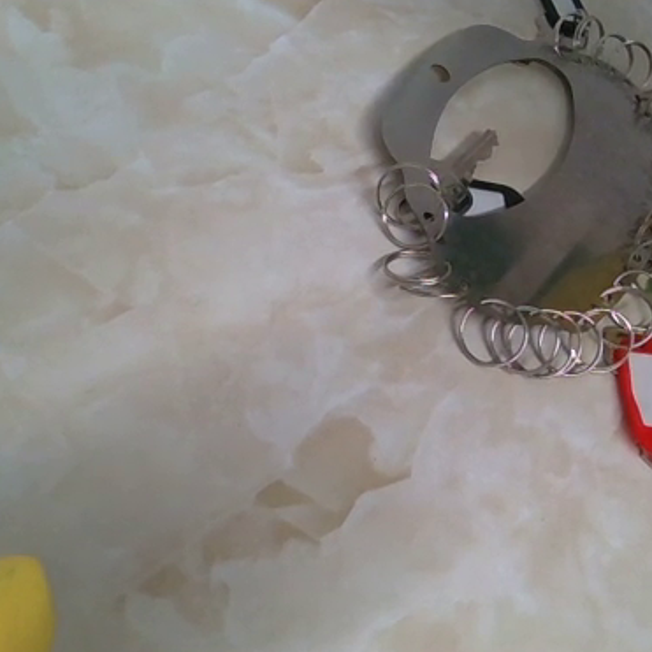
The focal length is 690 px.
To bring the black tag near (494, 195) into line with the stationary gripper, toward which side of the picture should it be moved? left
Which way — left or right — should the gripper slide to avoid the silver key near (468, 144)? left
